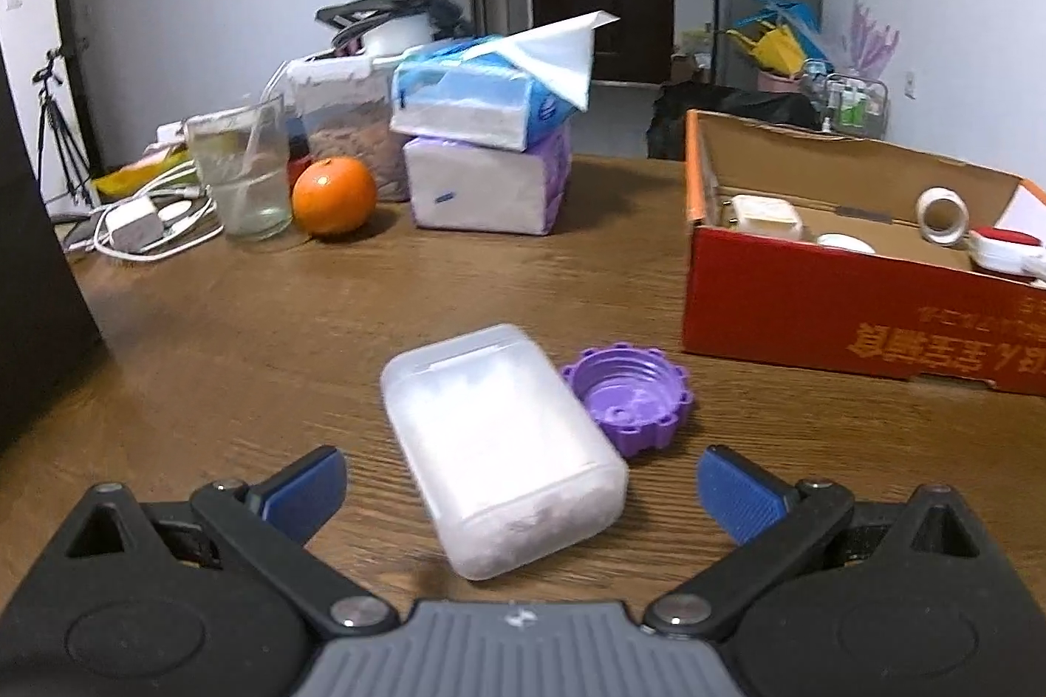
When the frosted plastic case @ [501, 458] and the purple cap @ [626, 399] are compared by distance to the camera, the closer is the frosted plastic case.
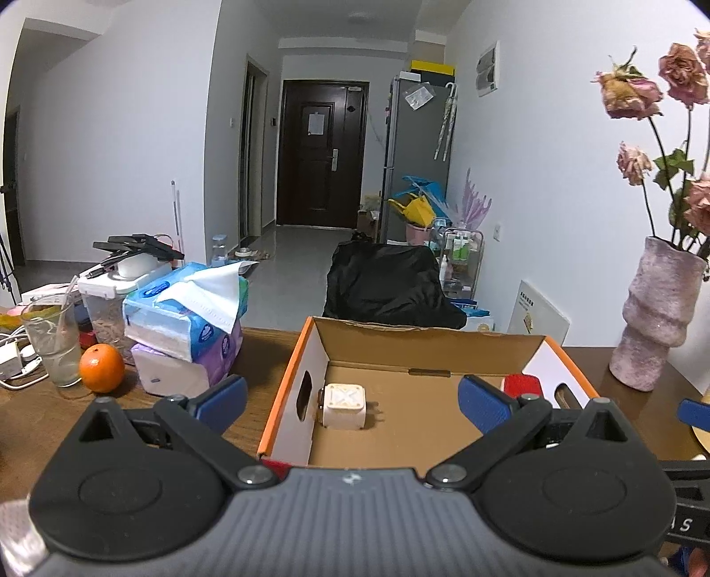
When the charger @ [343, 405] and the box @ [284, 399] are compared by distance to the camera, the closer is the box.
